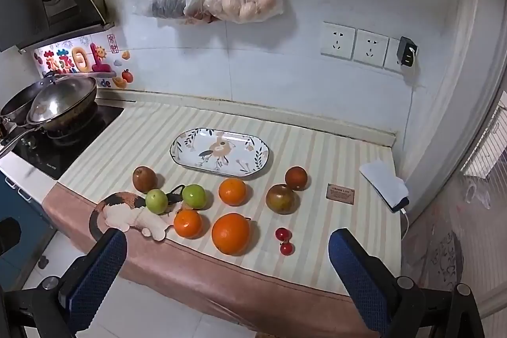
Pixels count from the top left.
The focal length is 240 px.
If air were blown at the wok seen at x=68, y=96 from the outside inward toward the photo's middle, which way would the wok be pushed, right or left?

Right

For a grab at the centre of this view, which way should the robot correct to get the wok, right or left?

Left

